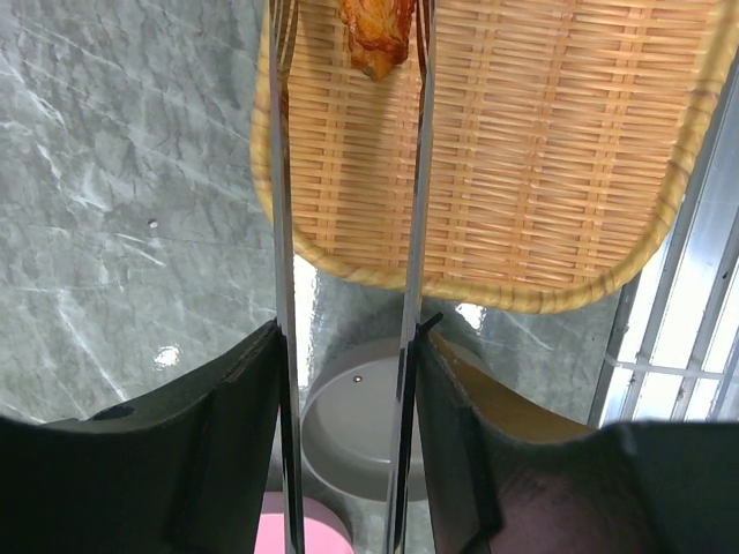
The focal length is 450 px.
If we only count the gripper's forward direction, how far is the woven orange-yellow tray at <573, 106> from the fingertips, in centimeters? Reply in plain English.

Measured along the approach axis, the fingertips are short of the woven orange-yellow tray at <573, 106> by 11.4 cm.

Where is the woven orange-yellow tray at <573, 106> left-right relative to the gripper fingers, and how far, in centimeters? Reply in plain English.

The side offset from the fingertips to the woven orange-yellow tray at <573, 106> works out to 10.0 cm to the right.

